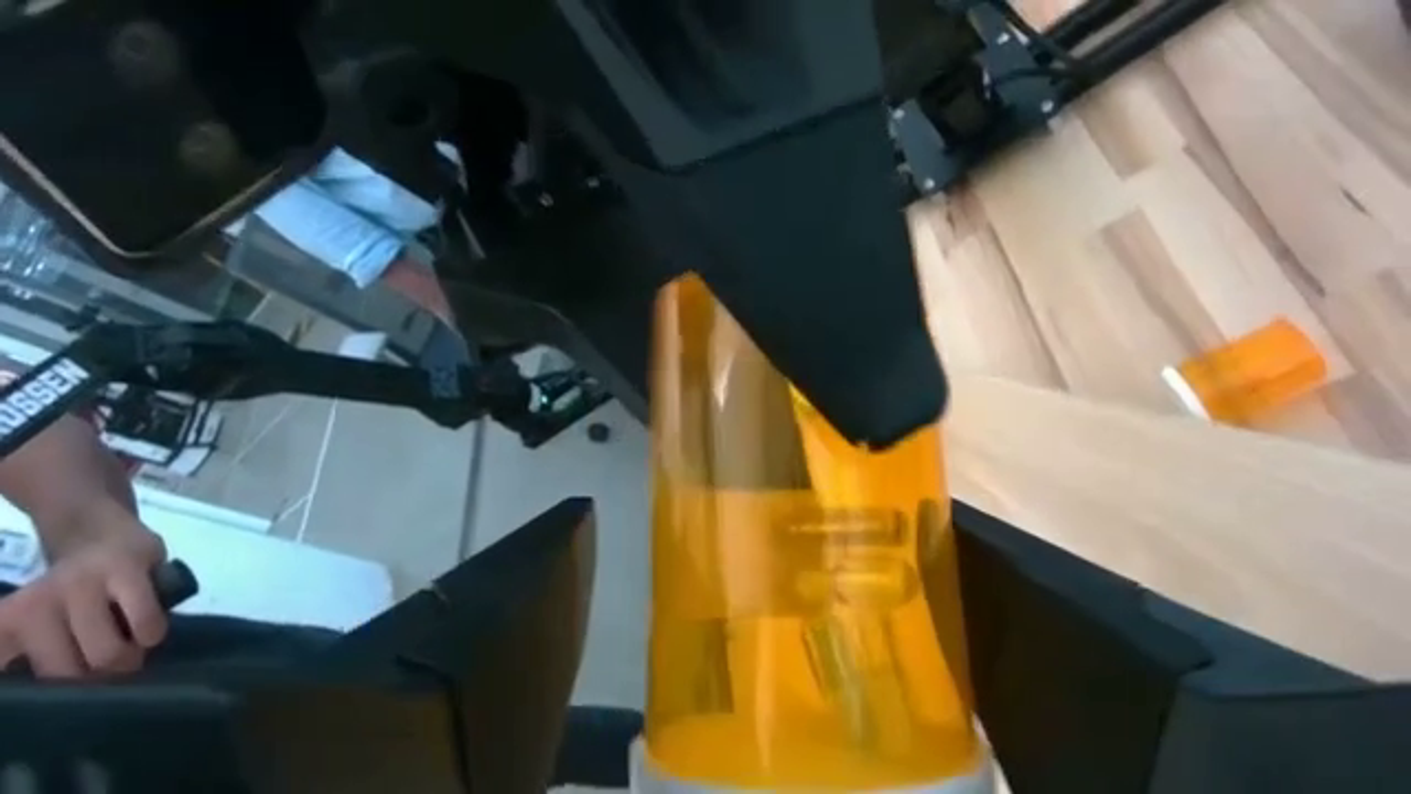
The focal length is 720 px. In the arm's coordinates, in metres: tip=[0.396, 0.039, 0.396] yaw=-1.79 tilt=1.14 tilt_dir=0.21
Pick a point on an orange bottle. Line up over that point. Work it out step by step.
Orange bottle: pixel (805, 673)
Where the gripper would land: (769, 521)
Offset right in the image ≈ 0.016 m
Offset up in the image ≈ -0.028 m
Image right, in the arm's axes = (cos(yaw), sin(yaw)) = (cos(-1.79), sin(-1.79)) = (-0.217, -0.976)
Image up, in the arm's axes = (-sin(yaw), cos(yaw)) = (0.976, -0.217)
Move = offset right × image right + offset up × image up = 0.016 × (-0.217, -0.976) + (-0.028) × (0.976, -0.217) = (-0.031, -0.010) m
Target = tip + move = (0.396, 0.039) + (-0.031, -0.010) = (0.365, 0.029) m
Length of the move = √((-0.031)² + (-0.010)²) = 0.033 m
Lined up to begin with (within 0.02 m)? 0.033 ≥ 0.02, so no
